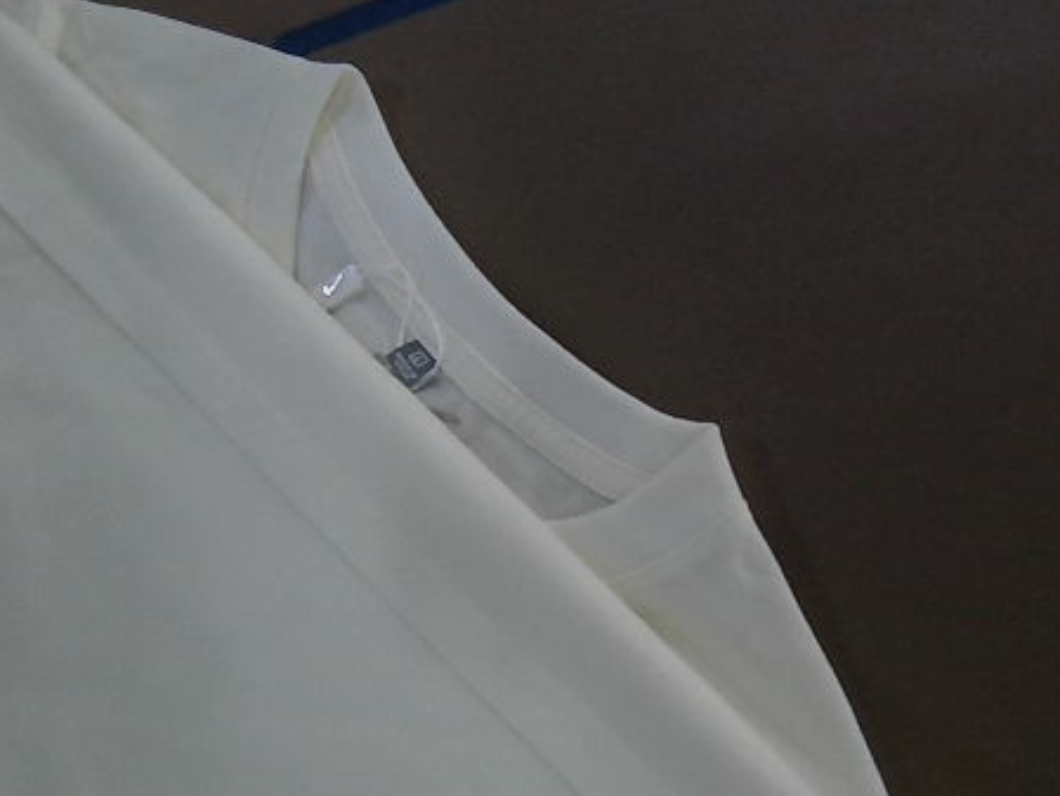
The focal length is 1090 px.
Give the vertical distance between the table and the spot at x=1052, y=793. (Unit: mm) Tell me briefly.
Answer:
Relative to the table, the height of the spot at x=1052, y=793 is 0 millimeters.
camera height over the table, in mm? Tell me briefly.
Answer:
The camera is 296 millimeters above the table.
